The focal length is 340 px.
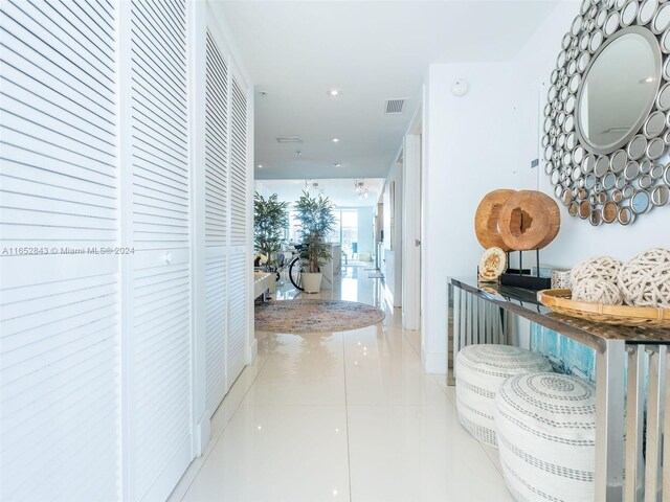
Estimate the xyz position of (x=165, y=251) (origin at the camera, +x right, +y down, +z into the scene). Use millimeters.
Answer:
(-658, 2, 1322)

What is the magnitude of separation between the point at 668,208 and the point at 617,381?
31.8 inches

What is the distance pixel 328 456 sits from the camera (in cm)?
163

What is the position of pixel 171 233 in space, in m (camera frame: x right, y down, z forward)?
(-0.67, -0.07, 1.38)

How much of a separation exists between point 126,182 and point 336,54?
6.45ft

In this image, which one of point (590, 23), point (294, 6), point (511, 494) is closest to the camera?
point (511, 494)

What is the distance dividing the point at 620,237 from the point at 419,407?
1.41m

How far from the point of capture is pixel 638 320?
0.93 metres

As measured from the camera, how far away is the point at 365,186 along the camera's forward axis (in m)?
10.4

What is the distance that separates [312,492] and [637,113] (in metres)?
2.01

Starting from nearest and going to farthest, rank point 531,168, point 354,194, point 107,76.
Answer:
point 107,76, point 531,168, point 354,194

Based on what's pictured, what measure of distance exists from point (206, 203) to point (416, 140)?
2777 millimetres

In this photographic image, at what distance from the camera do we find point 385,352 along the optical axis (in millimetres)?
3170

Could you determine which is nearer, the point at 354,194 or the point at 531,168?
the point at 531,168

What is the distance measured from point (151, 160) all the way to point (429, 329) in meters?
2.30

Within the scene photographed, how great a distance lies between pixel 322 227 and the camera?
6.75m

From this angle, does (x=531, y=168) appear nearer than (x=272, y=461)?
No

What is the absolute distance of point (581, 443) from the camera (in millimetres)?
1152

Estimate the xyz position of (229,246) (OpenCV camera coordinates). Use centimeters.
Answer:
(-72, -3, 233)

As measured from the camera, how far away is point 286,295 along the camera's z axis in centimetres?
647

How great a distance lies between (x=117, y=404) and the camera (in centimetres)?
102

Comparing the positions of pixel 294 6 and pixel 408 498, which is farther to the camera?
pixel 294 6

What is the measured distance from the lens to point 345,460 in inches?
63.1
